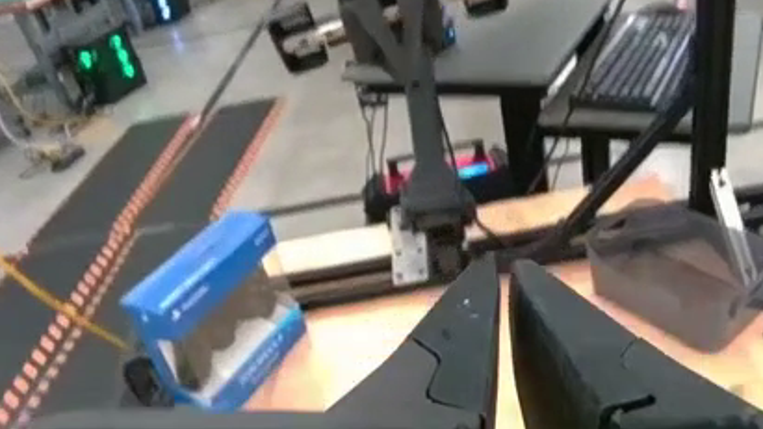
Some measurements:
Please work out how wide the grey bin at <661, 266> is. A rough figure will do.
21 centimetres.

